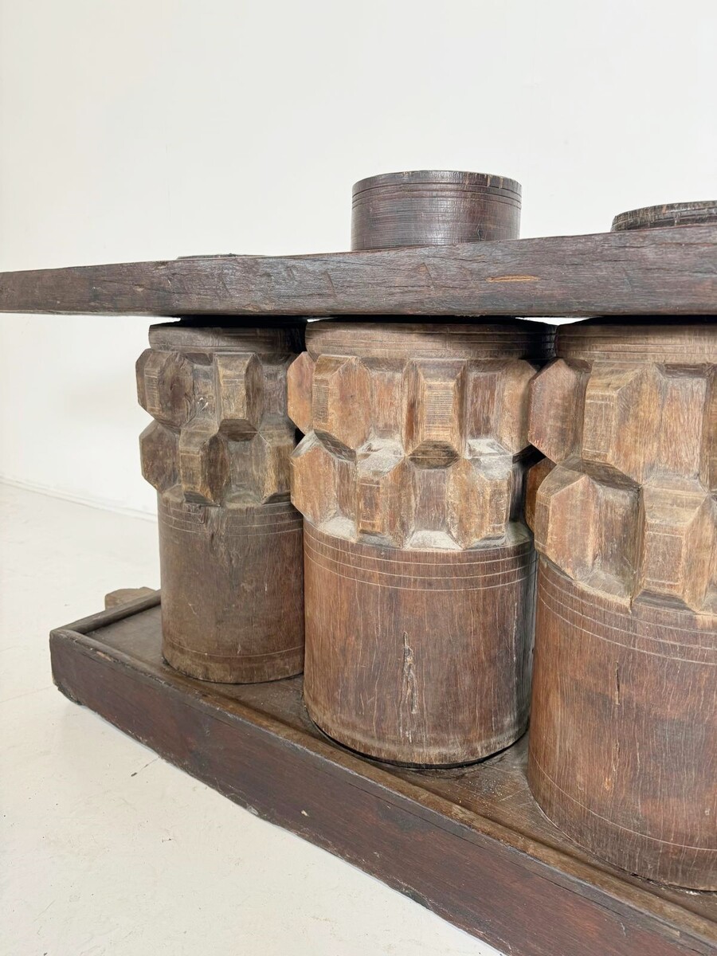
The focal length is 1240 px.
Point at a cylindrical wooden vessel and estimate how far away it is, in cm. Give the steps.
Position in the image: (415, 534)
Endpoints: (411, 324), (422, 764)
Span in the image = √((422 - 411)² + (764 - 324)²) = 440 px
Real span ≈ 54.3 cm
Depth = focal length · real span / span in the image = 1240 · 54.3 / 440 = 153.0 cm
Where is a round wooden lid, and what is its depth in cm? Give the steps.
Position in the image: (433, 209)
Endpoints: (353, 213), (519, 204)
Span in the image = √((519 - 353)² + (213 - 204)²) = 166 px
Real span ≈ 21.5 cm
Depth = focal length · real span / span in the image = 1240 · 21.5 / 166 = 160.6 cm
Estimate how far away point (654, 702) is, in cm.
134.8
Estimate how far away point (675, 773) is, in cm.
135.4
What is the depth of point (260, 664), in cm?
180.8
